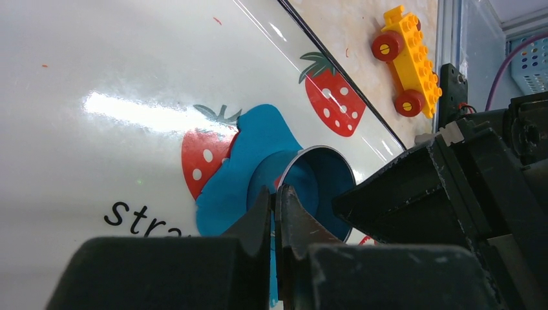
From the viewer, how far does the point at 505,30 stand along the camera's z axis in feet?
1.883

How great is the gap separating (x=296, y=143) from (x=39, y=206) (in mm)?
145

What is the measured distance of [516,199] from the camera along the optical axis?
0.097 metres

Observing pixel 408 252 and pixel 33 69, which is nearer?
pixel 408 252

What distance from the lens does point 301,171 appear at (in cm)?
19.6

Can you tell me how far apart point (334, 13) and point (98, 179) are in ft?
0.725

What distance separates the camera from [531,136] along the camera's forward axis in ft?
0.923

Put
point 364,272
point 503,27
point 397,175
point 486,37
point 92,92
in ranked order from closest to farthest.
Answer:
point 364,272, point 92,92, point 397,175, point 486,37, point 503,27

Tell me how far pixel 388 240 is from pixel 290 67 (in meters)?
0.132

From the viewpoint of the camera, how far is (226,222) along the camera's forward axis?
163mm

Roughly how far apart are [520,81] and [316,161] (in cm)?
64.8

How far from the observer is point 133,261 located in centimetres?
3.2

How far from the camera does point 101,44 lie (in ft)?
0.422

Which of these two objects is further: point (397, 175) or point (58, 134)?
point (397, 175)

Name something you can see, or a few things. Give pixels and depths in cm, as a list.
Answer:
- strawberry mat [97, 64]: 12.8 cm

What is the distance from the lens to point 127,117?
0.134m

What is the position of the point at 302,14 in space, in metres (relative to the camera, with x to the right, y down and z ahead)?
(0.019, -0.110, 0.218)

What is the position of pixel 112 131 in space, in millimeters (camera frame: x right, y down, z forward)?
(-78, -11, 130)
